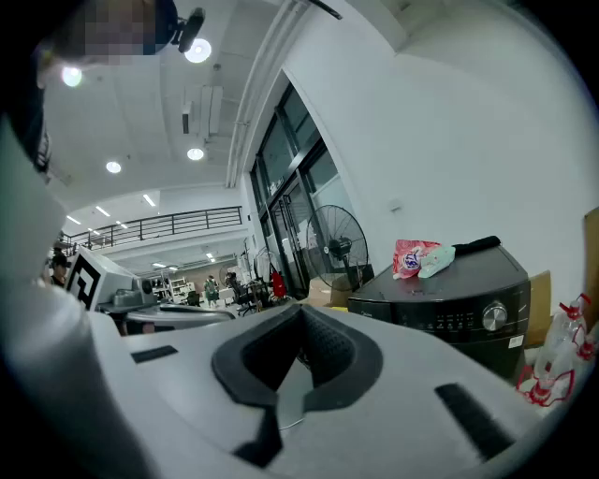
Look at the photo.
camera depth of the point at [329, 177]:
79.3 inches
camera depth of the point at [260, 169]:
153.4 inches
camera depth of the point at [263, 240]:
172.6 inches
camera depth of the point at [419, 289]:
14.5 inches
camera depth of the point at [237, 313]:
135.4 inches
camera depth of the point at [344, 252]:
49.6 inches
